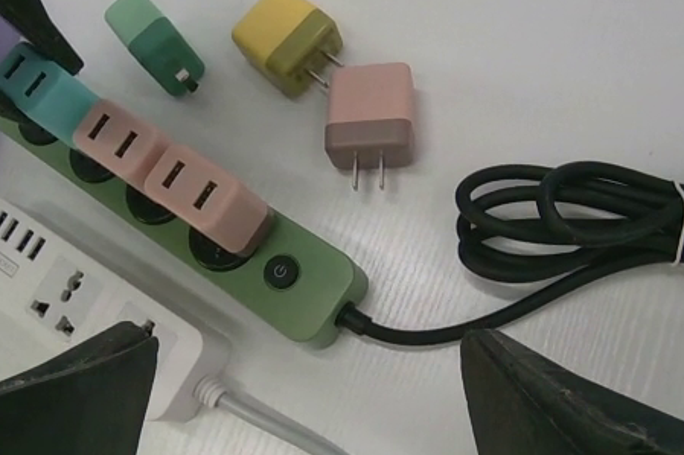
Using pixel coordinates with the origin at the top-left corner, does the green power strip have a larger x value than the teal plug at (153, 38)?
Yes
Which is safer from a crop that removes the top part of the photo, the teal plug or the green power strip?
The green power strip
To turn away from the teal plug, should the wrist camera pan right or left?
Right
